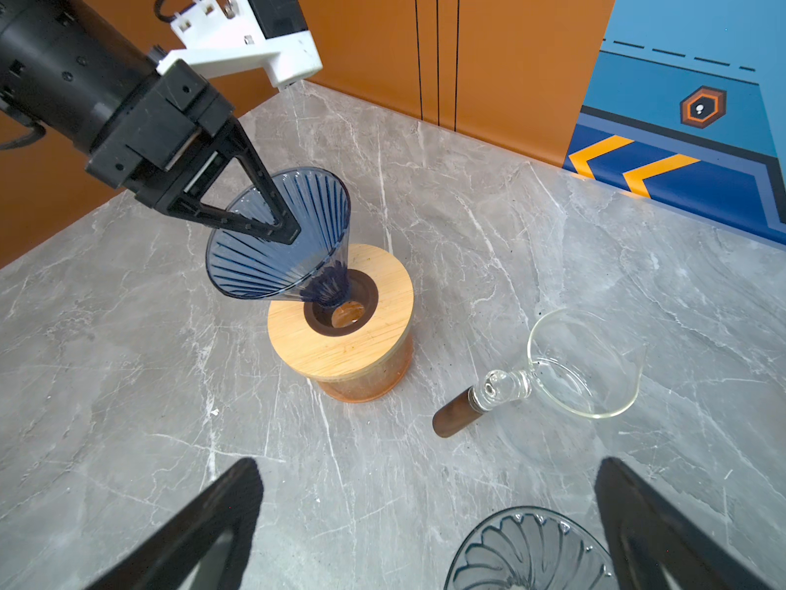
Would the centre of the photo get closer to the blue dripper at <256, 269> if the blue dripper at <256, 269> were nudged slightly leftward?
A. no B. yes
A
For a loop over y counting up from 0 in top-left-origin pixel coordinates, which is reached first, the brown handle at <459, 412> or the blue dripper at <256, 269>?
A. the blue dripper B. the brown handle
A
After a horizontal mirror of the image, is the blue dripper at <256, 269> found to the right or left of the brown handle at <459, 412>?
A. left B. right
B
